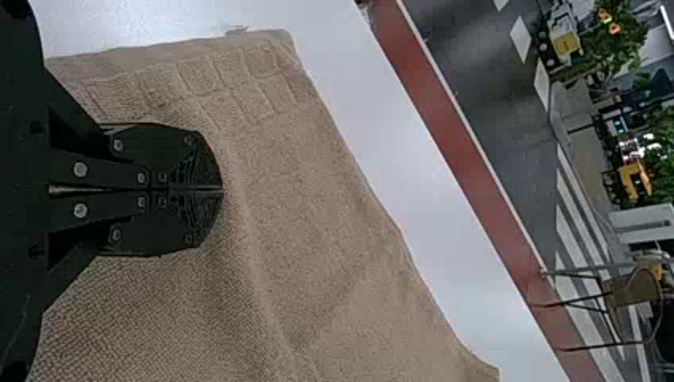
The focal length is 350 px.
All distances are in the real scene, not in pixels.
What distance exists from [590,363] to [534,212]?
1.60 meters

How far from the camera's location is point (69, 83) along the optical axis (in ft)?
0.57

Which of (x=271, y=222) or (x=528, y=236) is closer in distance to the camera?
(x=271, y=222)

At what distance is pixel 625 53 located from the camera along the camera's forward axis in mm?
6892

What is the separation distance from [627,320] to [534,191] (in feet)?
10.73

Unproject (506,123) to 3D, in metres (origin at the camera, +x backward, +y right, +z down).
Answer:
(-3.805, 1.878, -0.735)

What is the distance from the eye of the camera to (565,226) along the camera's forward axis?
14.020ft

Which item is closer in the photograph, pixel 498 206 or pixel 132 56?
pixel 132 56

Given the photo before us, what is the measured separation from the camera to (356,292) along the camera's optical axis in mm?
276

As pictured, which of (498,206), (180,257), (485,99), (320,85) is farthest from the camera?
(485,99)

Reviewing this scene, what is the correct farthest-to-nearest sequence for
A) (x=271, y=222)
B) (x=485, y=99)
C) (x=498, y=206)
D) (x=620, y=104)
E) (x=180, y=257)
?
1. (x=620, y=104)
2. (x=485, y=99)
3. (x=498, y=206)
4. (x=271, y=222)
5. (x=180, y=257)

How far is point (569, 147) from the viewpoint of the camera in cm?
587.4

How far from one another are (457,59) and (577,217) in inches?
130.99

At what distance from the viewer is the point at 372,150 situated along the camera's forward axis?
357 millimetres

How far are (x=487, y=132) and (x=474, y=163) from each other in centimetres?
64.0

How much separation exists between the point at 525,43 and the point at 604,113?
2.42 metres

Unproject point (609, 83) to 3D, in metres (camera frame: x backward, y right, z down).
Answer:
(-7.381, 5.905, -2.298)

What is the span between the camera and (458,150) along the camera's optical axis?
8.606 feet

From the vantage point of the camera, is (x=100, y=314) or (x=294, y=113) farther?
(x=294, y=113)

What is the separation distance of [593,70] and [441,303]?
8938 mm

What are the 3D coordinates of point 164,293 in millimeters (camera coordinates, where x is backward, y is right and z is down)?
(-181, -91, 55)

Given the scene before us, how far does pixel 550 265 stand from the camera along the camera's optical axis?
134.89 inches

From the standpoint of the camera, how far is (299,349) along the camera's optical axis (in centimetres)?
22.5
